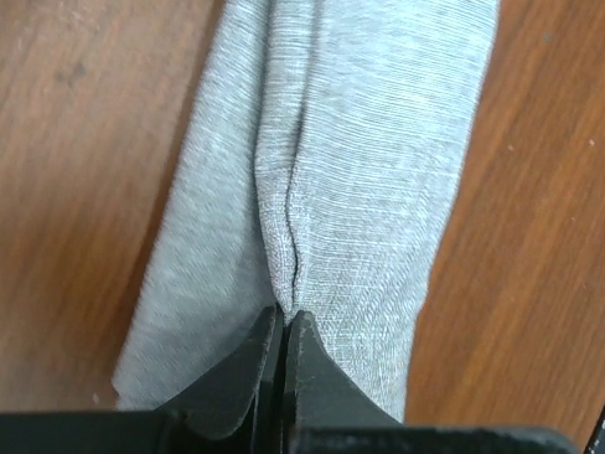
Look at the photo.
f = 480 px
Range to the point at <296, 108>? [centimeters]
14.4 cm.
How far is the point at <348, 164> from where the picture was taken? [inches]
5.9 in.
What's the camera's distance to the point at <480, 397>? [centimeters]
20.9 cm.
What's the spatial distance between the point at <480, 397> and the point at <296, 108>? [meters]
0.151 m.
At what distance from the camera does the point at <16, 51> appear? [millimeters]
128 mm.
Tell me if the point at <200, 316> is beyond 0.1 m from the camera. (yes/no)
Yes.
